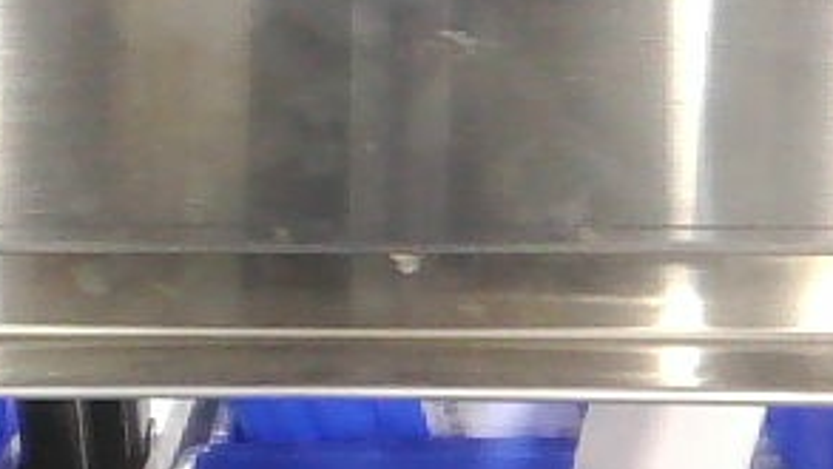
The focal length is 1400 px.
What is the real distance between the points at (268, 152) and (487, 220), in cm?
4.4
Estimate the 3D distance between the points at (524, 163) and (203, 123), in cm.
6.1
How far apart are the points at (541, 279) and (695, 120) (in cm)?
5.7
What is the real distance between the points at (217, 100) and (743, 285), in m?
0.120
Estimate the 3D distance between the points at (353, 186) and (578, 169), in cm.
4.3
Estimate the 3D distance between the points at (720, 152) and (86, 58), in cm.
11.9
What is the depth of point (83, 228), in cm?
27.0
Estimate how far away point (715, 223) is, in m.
0.263
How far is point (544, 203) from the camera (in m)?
0.265
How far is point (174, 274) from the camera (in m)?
0.304
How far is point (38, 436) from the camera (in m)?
1.248
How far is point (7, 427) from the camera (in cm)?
124.3
